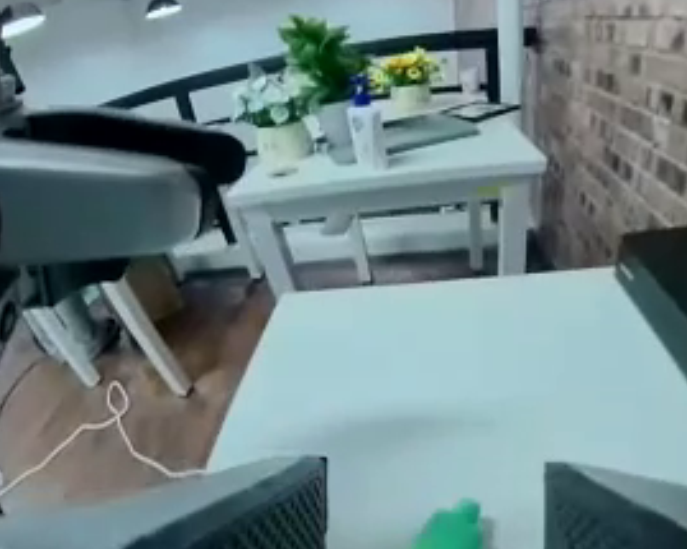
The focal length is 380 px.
point x=415, y=1 vs point x=558, y=3 closest ... point x=558, y=3
spatial distance point x=558, y=3 to point x=427, y=21 ... 4742 mm
viewer distance to point x=340, y=185 ... 685 mm
Distance (point x=678, y=458, point x=340, y=259) ... 1856 mm
distance camera to point x=678, y=458 ... 166 mm
depth of point x=159, y=126 ... 172 mm
point x=427, y=21 camera depth ... 4813 mm
